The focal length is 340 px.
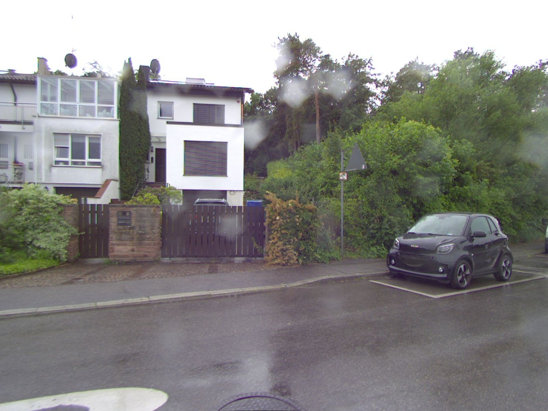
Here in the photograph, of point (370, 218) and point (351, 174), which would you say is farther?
point (351, 174)

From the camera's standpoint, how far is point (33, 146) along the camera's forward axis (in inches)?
641

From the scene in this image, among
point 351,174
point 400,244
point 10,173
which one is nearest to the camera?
point 400,244

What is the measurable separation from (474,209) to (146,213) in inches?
533

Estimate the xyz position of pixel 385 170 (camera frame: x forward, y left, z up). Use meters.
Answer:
(11.20, -3.67, 1.12)

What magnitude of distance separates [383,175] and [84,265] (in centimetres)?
912

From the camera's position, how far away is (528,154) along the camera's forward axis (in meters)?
18.4

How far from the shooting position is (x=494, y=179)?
16.7 metres

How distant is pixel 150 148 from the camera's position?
2014 cm

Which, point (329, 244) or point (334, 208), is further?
point (334, 208)

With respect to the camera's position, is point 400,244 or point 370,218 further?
point 370,218

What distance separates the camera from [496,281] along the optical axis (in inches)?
298

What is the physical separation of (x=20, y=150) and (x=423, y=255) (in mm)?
21682

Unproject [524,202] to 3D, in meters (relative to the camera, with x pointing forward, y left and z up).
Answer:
(17.76, -12.91, 0.15)

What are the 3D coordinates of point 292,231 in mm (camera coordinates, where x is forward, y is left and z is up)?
(8445, -456, -616)

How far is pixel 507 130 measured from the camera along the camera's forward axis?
1803 centimetres

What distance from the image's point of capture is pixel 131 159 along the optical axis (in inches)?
676

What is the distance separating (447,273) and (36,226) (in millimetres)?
9448

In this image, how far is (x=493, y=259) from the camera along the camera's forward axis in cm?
774

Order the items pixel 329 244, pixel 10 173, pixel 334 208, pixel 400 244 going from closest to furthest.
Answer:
pixel 400 244
pixel 329 244
pixel 334 208
pixel 10 173

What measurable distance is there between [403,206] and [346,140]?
14.1 feet

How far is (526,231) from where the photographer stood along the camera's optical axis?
1863 centimetres

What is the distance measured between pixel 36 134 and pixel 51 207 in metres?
10.7
